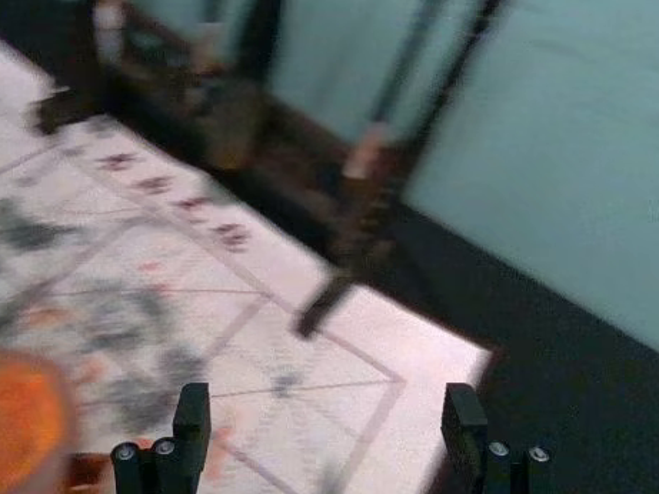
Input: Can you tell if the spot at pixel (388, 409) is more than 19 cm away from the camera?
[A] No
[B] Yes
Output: B
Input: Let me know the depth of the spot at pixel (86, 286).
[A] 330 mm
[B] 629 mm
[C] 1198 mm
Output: A
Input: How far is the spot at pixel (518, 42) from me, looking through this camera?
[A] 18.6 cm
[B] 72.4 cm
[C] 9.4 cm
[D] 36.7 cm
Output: D
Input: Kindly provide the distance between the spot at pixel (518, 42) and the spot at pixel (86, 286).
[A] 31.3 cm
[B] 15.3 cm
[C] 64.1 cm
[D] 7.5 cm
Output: A
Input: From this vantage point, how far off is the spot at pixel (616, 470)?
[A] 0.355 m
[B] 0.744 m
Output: A
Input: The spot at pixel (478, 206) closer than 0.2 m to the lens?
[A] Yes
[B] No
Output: B
